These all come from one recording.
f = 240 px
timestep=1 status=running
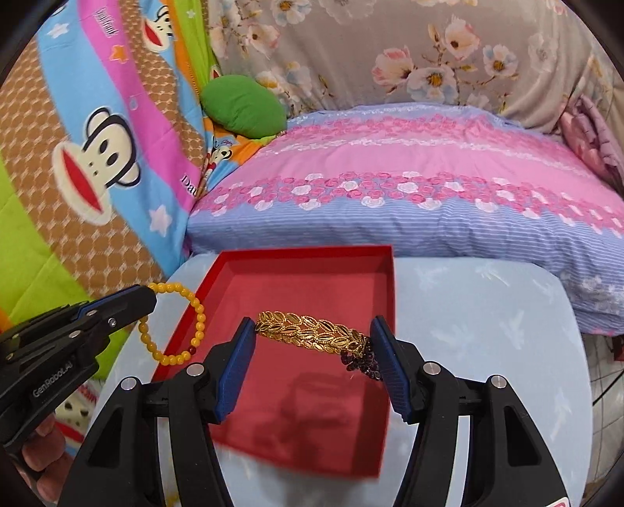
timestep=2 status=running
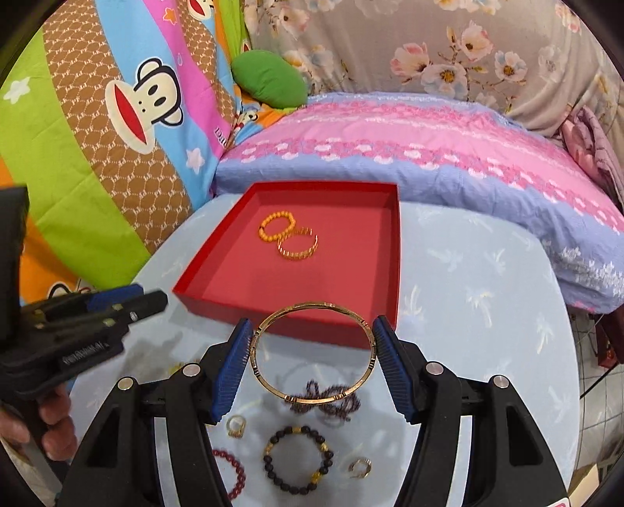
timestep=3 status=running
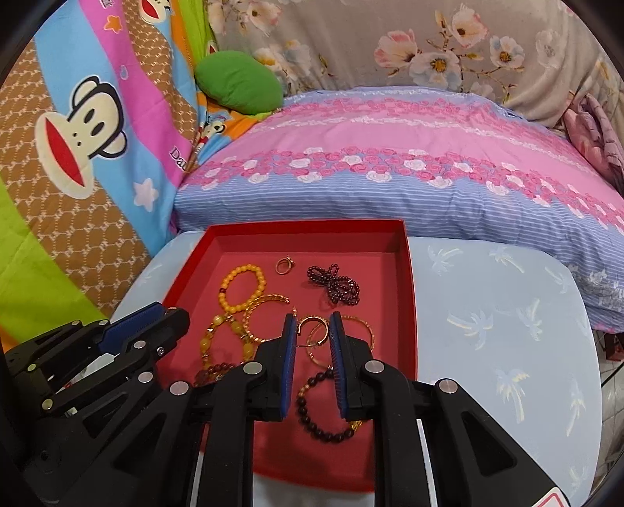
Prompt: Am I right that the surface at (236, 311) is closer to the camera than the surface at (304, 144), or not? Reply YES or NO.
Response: YES

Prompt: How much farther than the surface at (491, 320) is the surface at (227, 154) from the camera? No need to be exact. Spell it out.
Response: three hundred twenty-two millimetres

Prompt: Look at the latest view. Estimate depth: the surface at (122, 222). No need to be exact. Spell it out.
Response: two hundred ninety-eight millimetres

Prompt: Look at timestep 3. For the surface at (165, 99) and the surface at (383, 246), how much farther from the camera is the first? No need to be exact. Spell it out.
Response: one hundred five millimetres

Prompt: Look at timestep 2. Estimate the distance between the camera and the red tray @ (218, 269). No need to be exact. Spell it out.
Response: three hundred twenty-four millimetres

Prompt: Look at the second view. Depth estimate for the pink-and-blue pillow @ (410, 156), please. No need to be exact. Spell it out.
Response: four hundred twenty-eight millimetres

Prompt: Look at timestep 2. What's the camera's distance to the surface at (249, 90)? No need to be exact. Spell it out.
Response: seven hundred one millimetres

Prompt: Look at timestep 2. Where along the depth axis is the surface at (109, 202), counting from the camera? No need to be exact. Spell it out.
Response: two hundred ninety-eight millimetres

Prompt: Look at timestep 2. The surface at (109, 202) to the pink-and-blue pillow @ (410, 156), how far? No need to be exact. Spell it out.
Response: five hundred seventy-four millimetres

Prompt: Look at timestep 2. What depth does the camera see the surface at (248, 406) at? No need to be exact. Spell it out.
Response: one hundred ninety-four millimetres

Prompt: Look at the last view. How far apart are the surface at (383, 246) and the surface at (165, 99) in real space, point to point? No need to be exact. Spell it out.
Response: five hundred forty-three millimetres

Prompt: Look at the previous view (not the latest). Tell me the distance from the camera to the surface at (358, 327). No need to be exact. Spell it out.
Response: one hundred eighty-six millimetres

